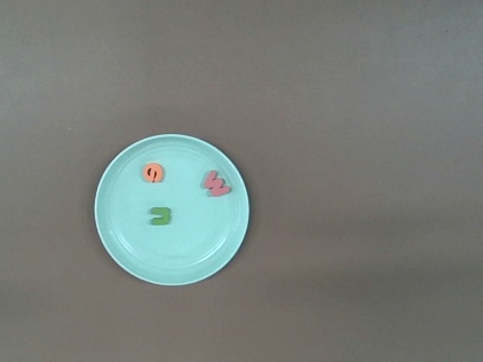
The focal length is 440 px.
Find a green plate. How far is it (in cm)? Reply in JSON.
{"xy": [205, 261], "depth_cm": 60.1}
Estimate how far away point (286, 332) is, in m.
0.632
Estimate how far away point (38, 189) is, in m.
0.593
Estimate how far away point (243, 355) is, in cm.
64.1
